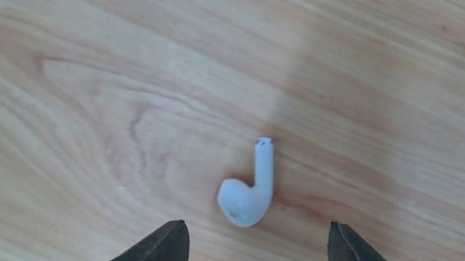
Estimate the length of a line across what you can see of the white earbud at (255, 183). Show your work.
Real span ≈ 2.7 cm
Edge pixels: (227, 217), (273, 162)
Span in the image = √((273 − 227)² + (217 − 162)²) = 72 px
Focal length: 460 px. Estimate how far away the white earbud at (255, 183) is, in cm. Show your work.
Distance from the camera = focal length × real span ÷ span in the image = 460 × 2.7 ÷ 72 = 17.2 cm
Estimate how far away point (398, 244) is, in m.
0.167
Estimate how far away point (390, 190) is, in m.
0.162
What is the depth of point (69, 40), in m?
0.160
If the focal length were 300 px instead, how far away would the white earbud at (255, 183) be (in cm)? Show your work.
Distance from the camera = focal length × real span ÷ span in the image = 300 × 2.7 ÷ 72 = 11.2 cm
